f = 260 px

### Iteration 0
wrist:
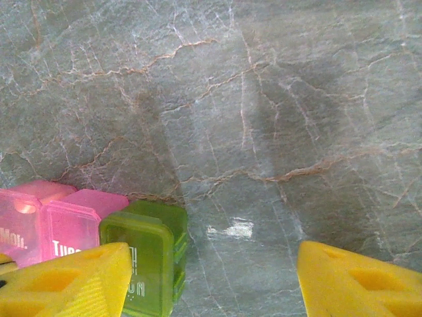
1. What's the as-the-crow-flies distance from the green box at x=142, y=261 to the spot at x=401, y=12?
115 millimetres.
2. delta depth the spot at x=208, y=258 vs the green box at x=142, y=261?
21 millimetres.
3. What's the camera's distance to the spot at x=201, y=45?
94 millimetres.

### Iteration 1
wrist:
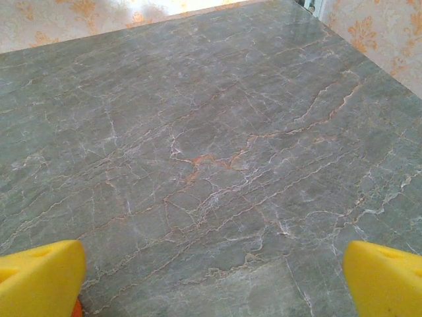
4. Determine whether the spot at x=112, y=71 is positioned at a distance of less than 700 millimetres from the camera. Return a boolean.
True
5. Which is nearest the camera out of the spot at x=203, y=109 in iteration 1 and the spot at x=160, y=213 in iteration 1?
The spot at x=160, y=213 in iteration 1.
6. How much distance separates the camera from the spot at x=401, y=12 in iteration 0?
76 millimetres.
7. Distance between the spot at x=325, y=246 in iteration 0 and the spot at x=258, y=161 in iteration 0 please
37 millimetres.
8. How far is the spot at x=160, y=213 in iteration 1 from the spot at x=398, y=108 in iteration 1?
219 millimetres.
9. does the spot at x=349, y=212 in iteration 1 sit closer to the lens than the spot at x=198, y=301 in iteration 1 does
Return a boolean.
False
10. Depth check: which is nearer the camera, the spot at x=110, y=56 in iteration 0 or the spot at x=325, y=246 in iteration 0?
The spot at x=325, y=246 in iteration 0.
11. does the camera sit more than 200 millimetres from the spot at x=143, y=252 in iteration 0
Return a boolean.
False
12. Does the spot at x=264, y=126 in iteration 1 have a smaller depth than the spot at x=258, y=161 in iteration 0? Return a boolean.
False
